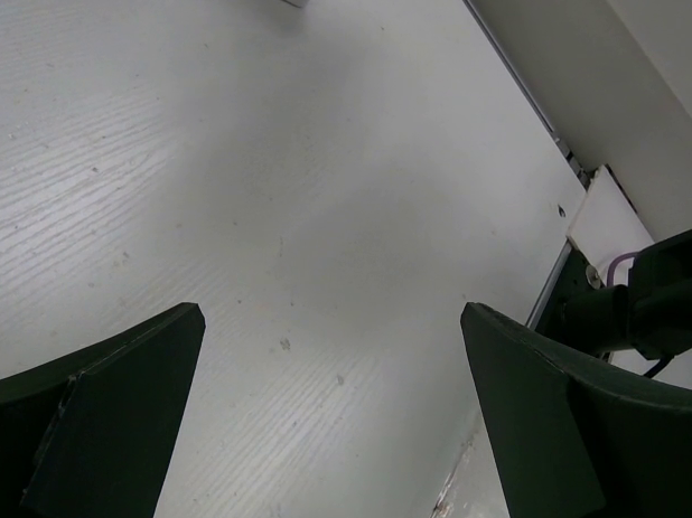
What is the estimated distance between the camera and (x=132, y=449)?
10.3 cm

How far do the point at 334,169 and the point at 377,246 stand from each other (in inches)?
2.71

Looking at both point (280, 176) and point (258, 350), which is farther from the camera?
point (280, 176)

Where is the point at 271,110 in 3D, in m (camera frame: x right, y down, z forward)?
(-0.055, -0.109, 0.322)

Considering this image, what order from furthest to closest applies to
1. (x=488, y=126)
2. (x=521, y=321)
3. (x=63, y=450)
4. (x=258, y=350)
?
(x=488, y=126)
(x=521, y=321)
(x=258, y=350)
(x=63, y=450)

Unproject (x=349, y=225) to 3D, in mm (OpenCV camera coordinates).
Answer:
(3, -25, 334)

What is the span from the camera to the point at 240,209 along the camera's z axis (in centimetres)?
28.5

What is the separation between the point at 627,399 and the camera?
66 millimetres

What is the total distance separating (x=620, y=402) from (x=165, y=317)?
113 millimetres

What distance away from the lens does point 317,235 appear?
0.314 m

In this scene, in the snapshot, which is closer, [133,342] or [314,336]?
[133,342]

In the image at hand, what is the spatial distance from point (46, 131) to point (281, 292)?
157 millimetres

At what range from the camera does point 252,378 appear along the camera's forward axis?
0.258 metres

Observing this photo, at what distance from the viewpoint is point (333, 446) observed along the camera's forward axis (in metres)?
0.274

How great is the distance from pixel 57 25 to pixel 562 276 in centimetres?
48.8

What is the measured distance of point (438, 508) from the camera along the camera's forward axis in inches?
11.92

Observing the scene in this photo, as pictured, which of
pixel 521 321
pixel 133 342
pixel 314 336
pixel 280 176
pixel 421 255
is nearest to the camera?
pixel 133 342

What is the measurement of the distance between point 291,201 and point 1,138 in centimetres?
16.4

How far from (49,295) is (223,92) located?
0.563ft

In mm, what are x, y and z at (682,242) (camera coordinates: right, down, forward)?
(278, -14, 357)

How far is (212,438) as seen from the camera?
0.236 metres

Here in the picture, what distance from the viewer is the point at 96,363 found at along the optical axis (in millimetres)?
93

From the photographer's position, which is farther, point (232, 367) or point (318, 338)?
point (318, 338)
